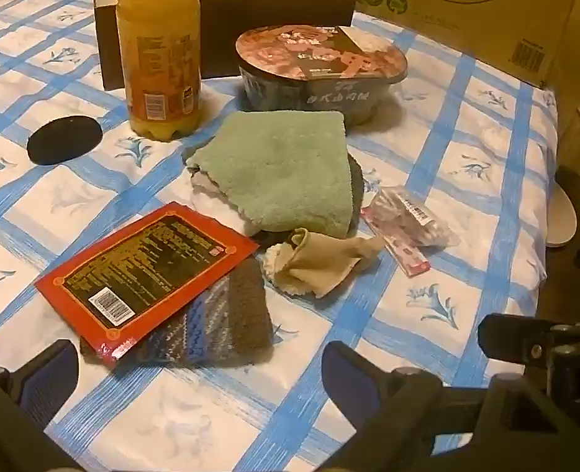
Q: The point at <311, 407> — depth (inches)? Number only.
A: 13.0
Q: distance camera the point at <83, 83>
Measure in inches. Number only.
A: 21.6
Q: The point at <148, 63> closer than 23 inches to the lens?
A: yes
